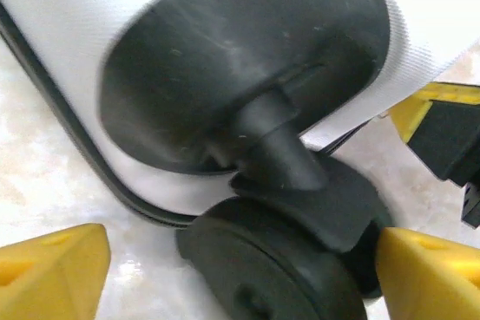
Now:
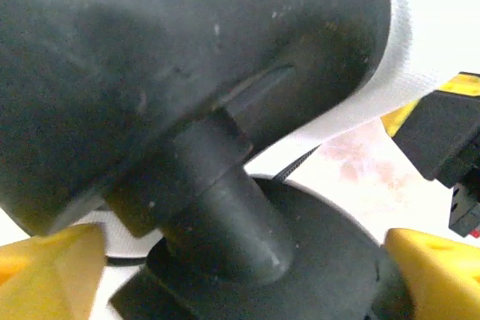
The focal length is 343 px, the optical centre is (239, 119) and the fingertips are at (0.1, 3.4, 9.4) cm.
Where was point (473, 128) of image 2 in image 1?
[477, 132]
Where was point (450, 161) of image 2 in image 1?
[459, 162]
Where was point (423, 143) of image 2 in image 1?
[434, 147]
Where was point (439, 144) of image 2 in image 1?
[449, 147]
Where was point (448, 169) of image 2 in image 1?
[458, 169]
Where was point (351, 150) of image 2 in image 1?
[376, 156]
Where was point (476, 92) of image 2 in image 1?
[478, 101]
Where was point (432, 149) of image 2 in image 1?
[443, 152]
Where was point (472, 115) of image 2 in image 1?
[475, 121]
